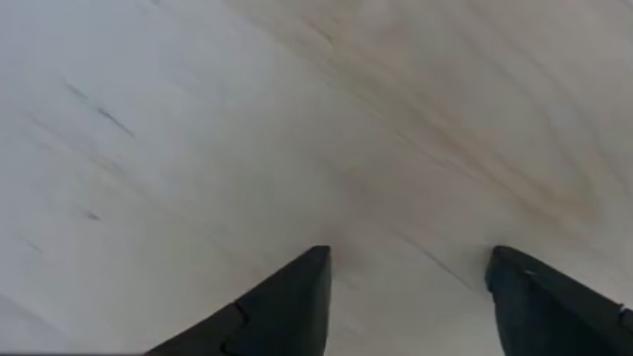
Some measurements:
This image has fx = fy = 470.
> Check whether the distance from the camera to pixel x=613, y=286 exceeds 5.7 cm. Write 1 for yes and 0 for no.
1
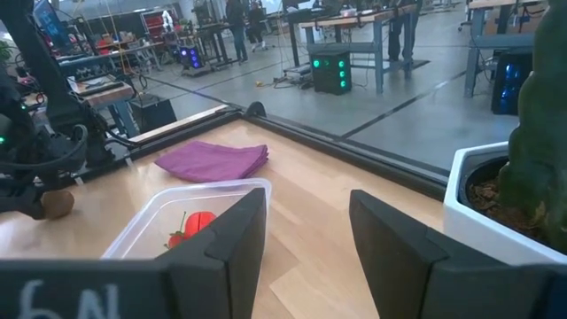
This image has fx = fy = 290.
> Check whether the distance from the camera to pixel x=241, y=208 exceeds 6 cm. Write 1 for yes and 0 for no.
1
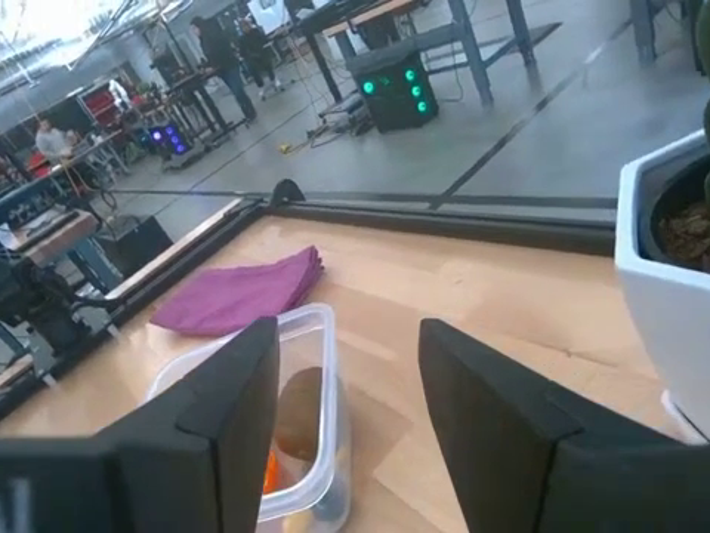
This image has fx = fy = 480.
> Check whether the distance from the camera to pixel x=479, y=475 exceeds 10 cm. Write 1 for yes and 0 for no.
0
